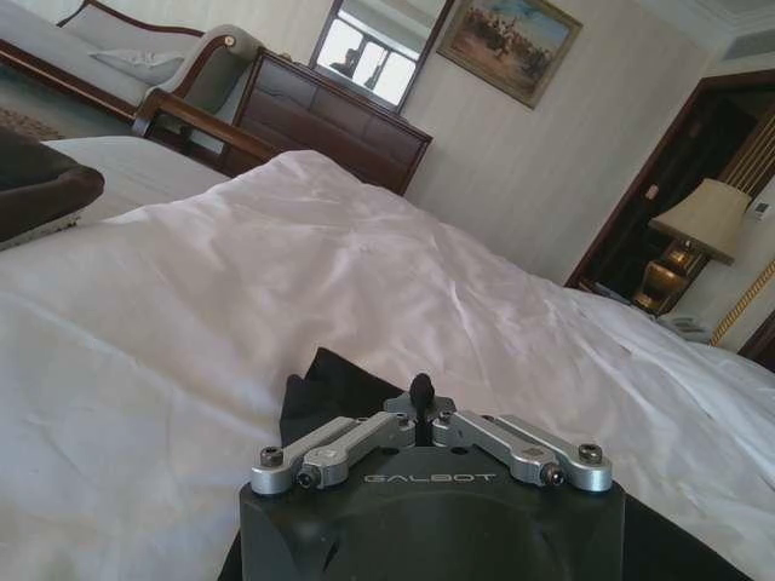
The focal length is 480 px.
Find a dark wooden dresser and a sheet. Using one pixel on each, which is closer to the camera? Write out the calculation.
Dark wooden dresser: pixel (292, 108), depth ~ 289.2 cm
Sheet: pixel (158, 323), depth ~ 33.5 cm
Compare the depths: 33.5 < 289.2
Closer to the camera: sheet
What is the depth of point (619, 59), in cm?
331.0
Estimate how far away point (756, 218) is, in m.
2.41
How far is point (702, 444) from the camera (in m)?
0.77
